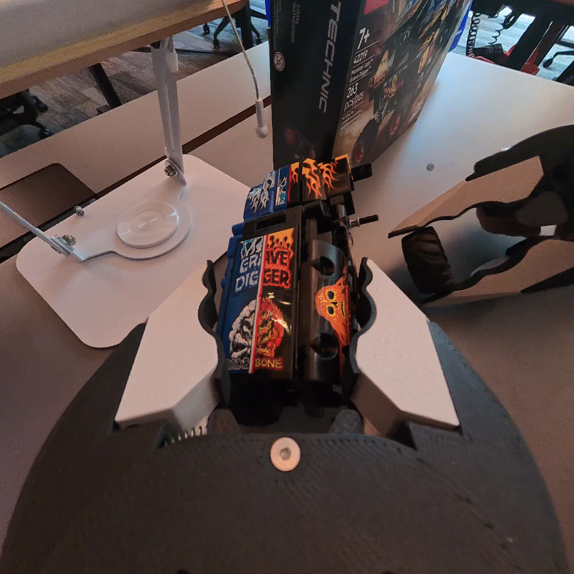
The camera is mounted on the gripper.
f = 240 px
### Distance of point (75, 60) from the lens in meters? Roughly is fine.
0.12

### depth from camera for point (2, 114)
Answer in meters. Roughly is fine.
0.87

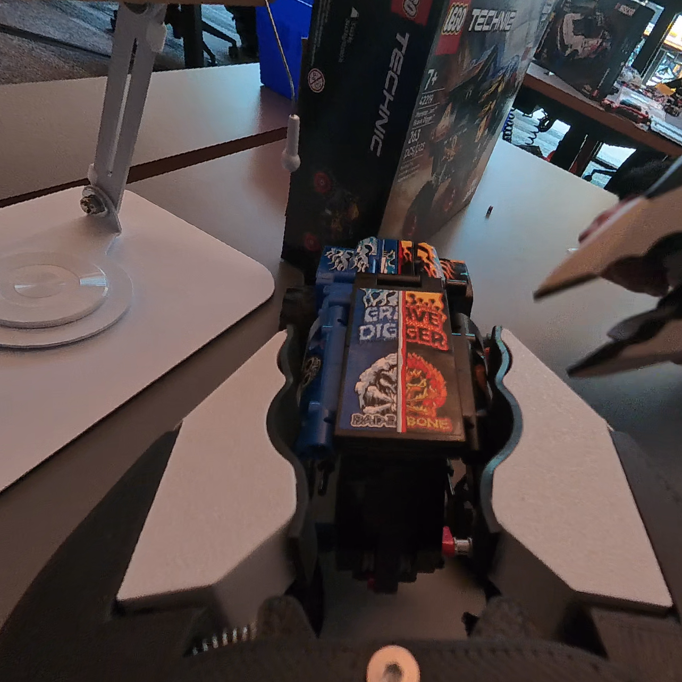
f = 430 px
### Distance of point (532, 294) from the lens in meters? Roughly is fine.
0.38

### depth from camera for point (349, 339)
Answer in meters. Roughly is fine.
0.13

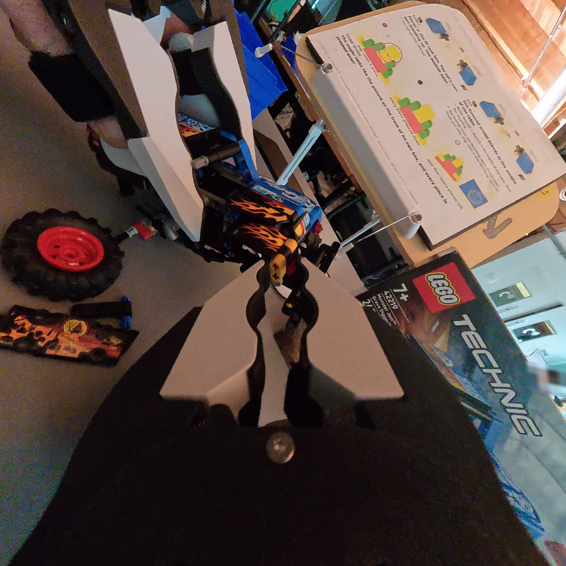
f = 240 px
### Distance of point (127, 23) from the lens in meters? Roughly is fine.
0.09

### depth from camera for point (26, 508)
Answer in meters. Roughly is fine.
0.11

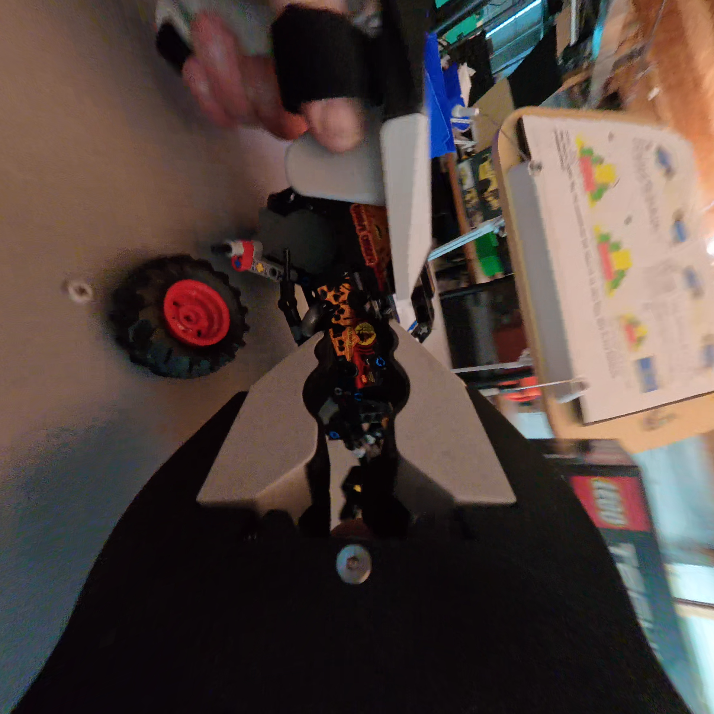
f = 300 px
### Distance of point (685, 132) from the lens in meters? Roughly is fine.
4.07

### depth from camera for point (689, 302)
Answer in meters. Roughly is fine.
0.30

